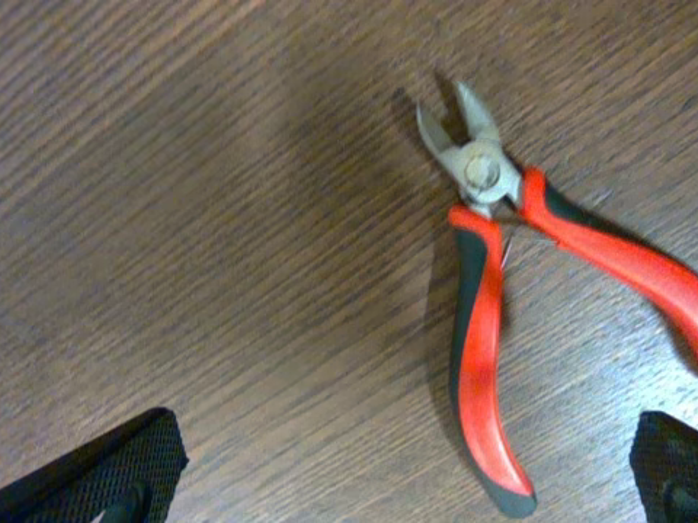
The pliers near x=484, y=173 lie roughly 61 mm from the fingertips.
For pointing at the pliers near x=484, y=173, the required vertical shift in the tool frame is up.
